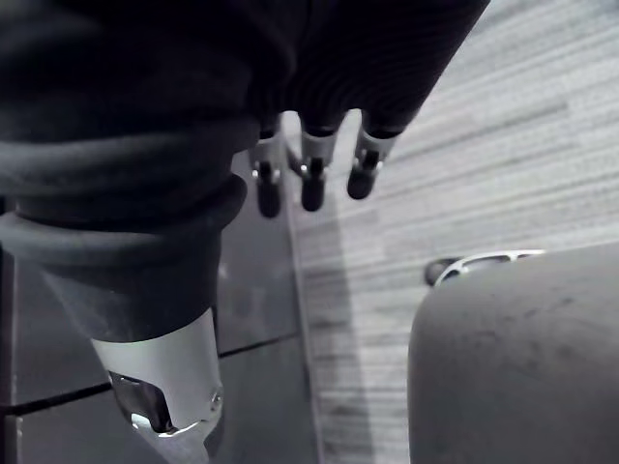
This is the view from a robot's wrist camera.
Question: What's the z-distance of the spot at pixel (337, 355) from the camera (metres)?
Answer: ~0.609 metres

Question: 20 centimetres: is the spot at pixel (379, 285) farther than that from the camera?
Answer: Yes

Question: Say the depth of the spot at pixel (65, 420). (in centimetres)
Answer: ~15.7 centimetres

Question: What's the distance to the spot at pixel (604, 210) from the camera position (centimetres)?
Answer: ~43.4 centimetres

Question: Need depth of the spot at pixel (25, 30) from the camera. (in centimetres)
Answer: ~3.6 centimetres

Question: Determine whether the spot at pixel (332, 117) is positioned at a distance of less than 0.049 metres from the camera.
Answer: No

